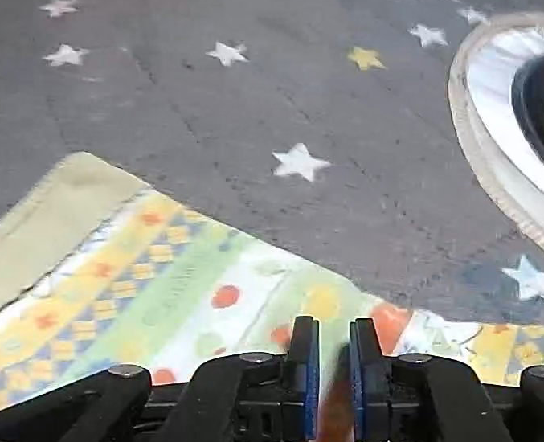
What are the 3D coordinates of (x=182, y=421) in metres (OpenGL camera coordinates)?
(-0.014, -0.029, -0.084)

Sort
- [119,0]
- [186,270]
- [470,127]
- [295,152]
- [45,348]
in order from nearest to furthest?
[45,348] < [186,270] < [295,152] < [470,127] < [119,0]

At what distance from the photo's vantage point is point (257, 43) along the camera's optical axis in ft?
1.076

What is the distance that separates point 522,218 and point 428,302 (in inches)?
2.72

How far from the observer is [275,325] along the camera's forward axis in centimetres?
17.6

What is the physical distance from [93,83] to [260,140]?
0.095 m

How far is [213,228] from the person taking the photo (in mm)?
208

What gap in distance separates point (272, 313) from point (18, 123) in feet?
0.533

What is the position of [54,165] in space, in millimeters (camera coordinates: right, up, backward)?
(-93, 23, -242)

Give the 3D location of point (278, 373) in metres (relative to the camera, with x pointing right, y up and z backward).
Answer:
(0.001, -0.029, -0.113)

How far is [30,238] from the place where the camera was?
201 mm

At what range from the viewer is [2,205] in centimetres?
22.3

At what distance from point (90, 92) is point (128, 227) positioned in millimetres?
107

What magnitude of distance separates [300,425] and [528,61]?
331mm

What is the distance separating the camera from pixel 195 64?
0.306 metres

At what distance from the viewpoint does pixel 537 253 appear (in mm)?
223

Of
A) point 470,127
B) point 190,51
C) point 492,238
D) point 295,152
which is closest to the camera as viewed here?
point 492,238

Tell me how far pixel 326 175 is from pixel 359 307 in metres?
0.080

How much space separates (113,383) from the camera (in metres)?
0.096

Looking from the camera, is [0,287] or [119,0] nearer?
[0,287]

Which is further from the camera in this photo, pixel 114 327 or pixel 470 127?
pixel 470 127

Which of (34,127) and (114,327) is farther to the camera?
(34,127)

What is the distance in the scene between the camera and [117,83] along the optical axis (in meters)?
0.290
